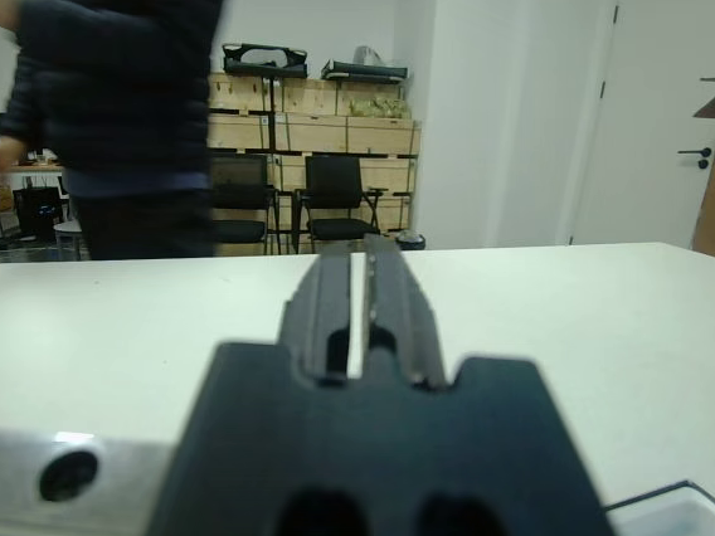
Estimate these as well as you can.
Input: Estimate how far from the lens point column 305, row 15 is. Measure in cm. Answer in a sentence.
Output: The camera is 279 centimetres from point column 305, row 15.
Input: i need the depth for point column 478, row 38
Measure in cm. Answer in a sentence.
Output: I'd say 234 centimetres.
Input: What's the z-distance of point column 478, row 35 from the camera, in cm? Tell me briefly.
Output: 234 centimetres or so.
Input: I want to know how far point column 550, row 101 is from the camera. Measure in cm. Tell me briefly.
Output: Roughly 251 centimetres.
Input: how far away is point column 465, row 136 from the camera in this shot
Measure in cm. Answer in a sentence.
Output: It's 252 centimetres away.
Input: Taking 480 centimetres as the threshold, is point column 399, row 5 beyond it from the camera?
Output: Nope.
Input: I want to know how far point column 478, row 38 is from point column 399, row 5. Measure in cm. Tell me briefly.
Output: Estimated: 78 centimetres.
Input: What's the distance from my viewpoint to point column 283, row 161, in cm? Tell me briefly.
Output: Roughly 247 centimetres from the viewpoint.
